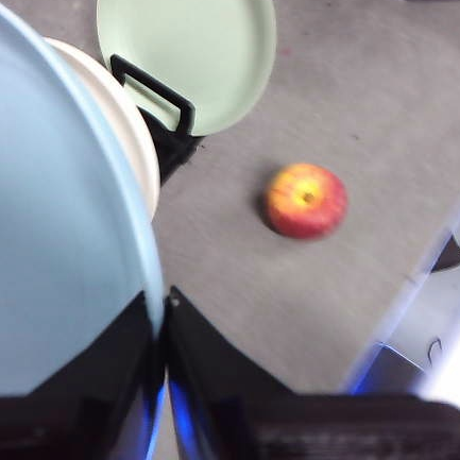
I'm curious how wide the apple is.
72 mm

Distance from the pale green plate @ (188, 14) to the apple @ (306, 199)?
213 mm

